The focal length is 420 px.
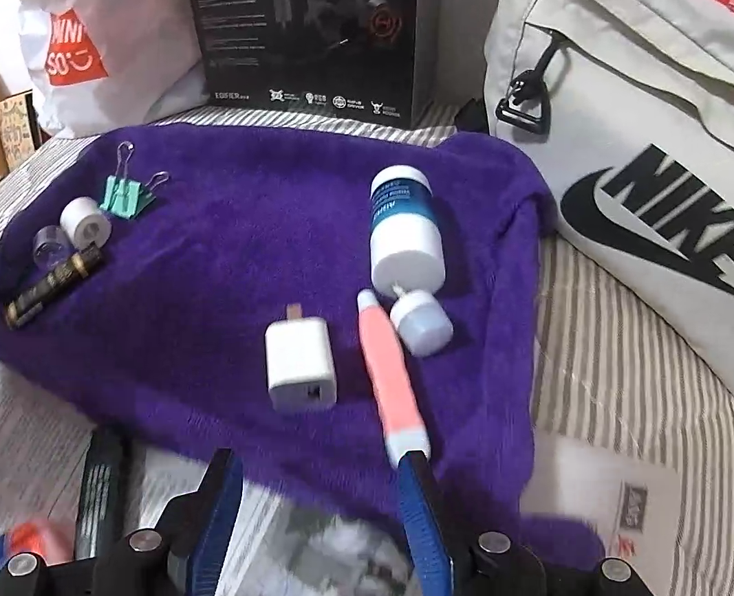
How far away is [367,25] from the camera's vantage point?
290 millimetres

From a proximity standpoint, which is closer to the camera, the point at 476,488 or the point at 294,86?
the point at 476,488

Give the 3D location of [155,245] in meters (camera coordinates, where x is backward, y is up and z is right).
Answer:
(-0.245, 0.037, -0.133)

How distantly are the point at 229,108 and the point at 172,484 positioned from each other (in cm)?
37.3

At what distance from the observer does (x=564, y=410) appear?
7.18 inches

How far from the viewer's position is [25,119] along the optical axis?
558 millimetres

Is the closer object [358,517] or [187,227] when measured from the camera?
[358,517]

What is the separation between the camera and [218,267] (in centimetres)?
23.1

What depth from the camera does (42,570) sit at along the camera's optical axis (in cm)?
5.1

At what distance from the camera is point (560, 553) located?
0.112 metres

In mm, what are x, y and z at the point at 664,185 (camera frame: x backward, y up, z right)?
(-179, 65, 159)

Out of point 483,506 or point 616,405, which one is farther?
point 616,405

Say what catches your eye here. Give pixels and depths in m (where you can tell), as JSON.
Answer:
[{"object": "dark patterned tube", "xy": [56, 286], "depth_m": 0.212}, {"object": "pink pen", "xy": [391, 367], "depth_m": 0.177}, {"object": "white tape roll", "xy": [83, 221], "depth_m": 0.228}, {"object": "teal binder clip", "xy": [126, 196], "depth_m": 0.262}, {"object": "small white cap", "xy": [420, 322], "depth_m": 0.182}, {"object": "white Nike bag", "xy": [670, 174]}]

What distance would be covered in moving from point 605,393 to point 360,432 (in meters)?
0.129

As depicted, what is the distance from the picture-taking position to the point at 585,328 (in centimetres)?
21.6

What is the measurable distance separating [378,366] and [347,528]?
0.068 m

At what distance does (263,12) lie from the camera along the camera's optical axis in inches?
11.84

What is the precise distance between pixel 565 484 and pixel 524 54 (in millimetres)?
235
